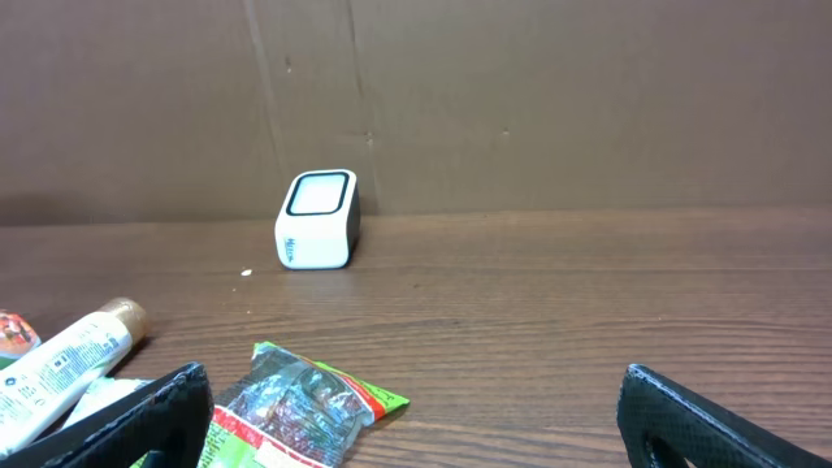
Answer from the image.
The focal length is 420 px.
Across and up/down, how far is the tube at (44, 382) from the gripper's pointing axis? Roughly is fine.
288 mm left; 172 mm down
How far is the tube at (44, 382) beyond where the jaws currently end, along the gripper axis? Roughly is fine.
roughly 174 mm
